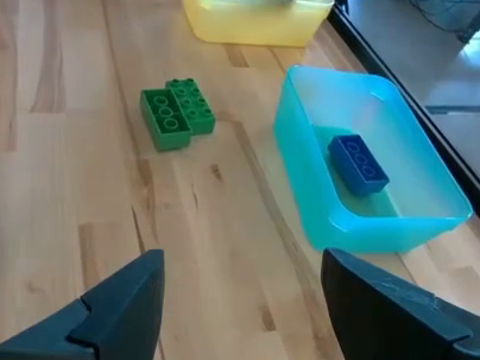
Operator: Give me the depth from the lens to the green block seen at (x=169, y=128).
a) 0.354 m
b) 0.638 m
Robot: a) 0.354 m
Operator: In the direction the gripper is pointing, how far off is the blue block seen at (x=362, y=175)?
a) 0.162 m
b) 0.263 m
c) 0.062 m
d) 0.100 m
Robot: b) 0.263 m
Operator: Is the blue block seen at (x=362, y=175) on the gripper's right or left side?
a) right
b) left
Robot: a) right
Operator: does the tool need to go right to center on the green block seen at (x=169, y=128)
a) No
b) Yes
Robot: a) No
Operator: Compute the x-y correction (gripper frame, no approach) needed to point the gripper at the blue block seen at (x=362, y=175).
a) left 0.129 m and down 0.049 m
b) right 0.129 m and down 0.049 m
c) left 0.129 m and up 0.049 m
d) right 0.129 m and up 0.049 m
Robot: b) right 0.129 m and down 0.049 m
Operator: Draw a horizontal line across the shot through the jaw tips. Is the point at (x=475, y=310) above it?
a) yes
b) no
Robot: b) no
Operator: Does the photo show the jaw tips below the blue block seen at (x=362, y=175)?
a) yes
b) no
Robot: a) yes
